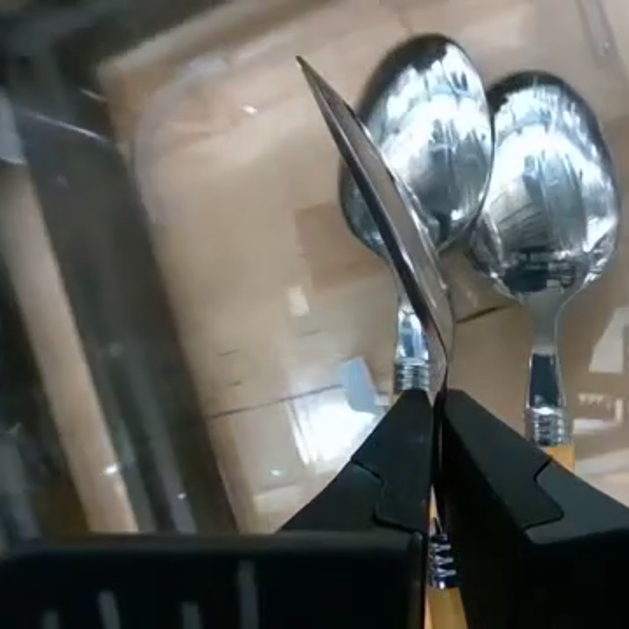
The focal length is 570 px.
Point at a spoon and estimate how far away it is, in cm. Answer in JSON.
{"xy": [547, 226], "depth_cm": 13.6}
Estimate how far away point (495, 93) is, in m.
0.14
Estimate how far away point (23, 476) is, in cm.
18.3
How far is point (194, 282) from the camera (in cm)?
17.7
